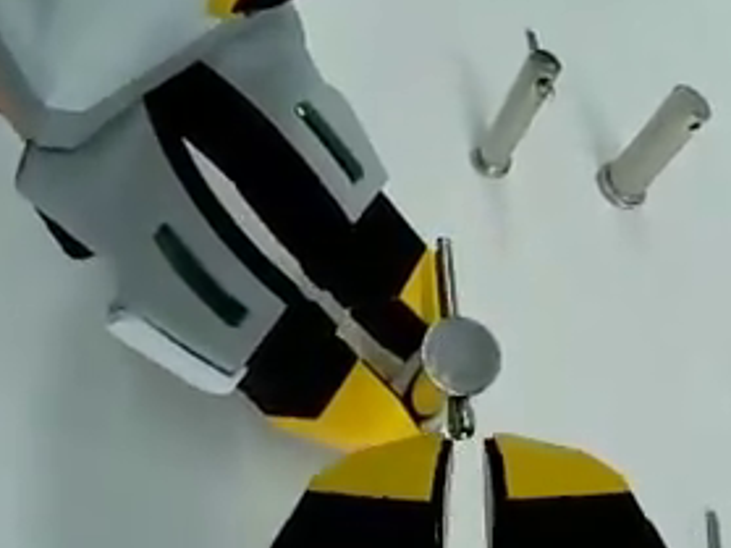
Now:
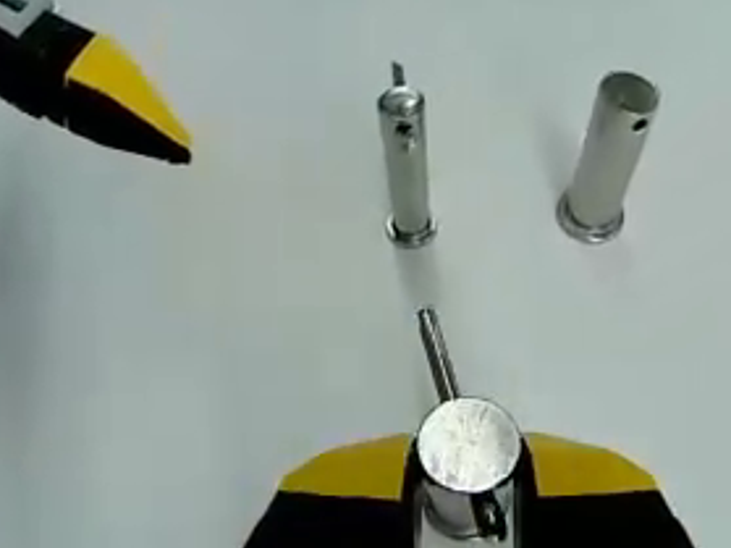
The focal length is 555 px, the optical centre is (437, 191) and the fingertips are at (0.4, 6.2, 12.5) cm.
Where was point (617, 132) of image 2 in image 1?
[674, 128]
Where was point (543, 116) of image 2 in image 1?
[588, 96]
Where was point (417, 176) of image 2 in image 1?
[525, 117]
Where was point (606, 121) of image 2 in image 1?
[669, 117]
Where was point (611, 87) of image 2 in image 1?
[682, 94]
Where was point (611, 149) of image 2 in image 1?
[662, 139]
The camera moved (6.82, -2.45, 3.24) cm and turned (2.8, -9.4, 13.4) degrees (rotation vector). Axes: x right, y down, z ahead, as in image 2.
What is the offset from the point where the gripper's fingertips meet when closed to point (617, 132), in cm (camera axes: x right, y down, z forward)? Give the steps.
In image 1: (674, 128)
Lens distortion: too large to triangulate
Depth ~ 16.4 cm
Right of the camera ~ 5.5 cm
Down from the camera ~ -1.8 cm
Offset = (right, down, depth) - fingertips = (5.5, -1.8, 16.4) - (0.4, 6.2, 12.5) = (5.1, -8.0, 3.9) cm
Between the fingers? no
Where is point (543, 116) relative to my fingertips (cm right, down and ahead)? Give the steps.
In image 1: (588, 96)
Lens distortion: small
With the camera's turn undone = (588, 96) rotated by (-2.8, 9.4, -13.4) degrees = (664, 74)
Shift in x = 664 - 543 = 121 px
Pixels from centre = 664 - 437 = 227 px
Depth = (focal length * move right - pixels from centre * move ahead) / shift = (555 * 6.82 - 227 * 3.24) / 121 = (3785.1 - 735.48) / 121 = 3049.62 / 121 = 25.2 cm
Right of the camera = (x - centre x) * depth / focal length = (543 - 437) * 25.2 / 555 = 4.8 cm
Down from the camera = (y - centre y) * depth / focal length = (116 - 191) * 25.2 / 555 = -3.4 cm
Offset = (right, down, depth) - fingertips = (4.8, -3.4, 25.2) - (0.4, 6.2, 12.5) = (4.4, -9.6, 12.7) cm
Between the fingers? no
